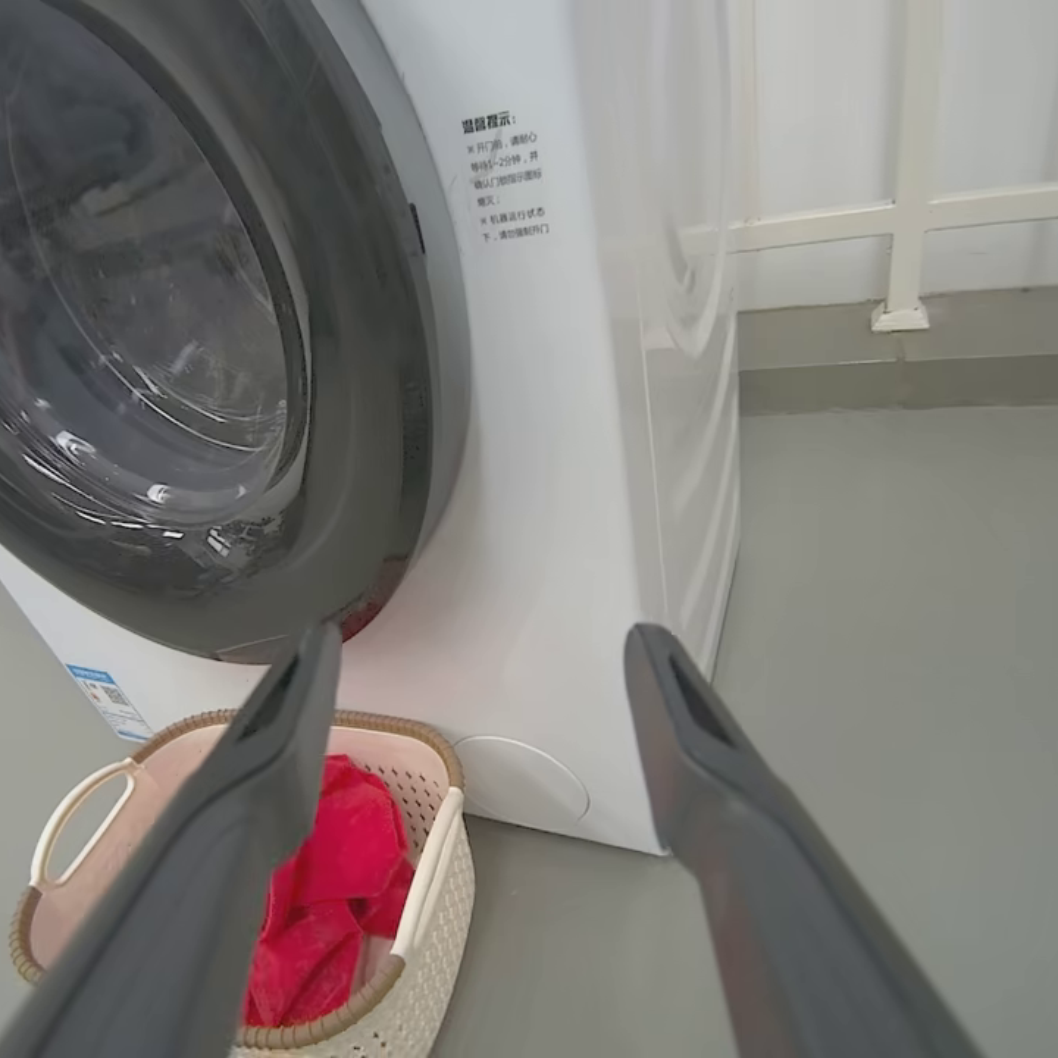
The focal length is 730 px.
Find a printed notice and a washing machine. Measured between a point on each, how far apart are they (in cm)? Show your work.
Printed notice: at (501, 144), depth: about 30.6 cm
Washing machine: at (404, 237), depth: about 30.6 cm
Difference in the image plane: about 5.8 cm
Depth difference = 30.6 - 30.6 = 0.0 cm
Straight-line distance = sqrt(difference in the image plane^2 + depth difference^2) = sqrt(5.8^2 + 0.0^2) = 5.8 cm
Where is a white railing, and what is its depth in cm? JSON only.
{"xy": [920, 210], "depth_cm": 106.6}
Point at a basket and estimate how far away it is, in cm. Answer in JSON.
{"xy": [418, 766], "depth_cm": 58.0}
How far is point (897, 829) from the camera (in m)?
0.573
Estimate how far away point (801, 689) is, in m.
0.711
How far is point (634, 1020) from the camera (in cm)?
50.8
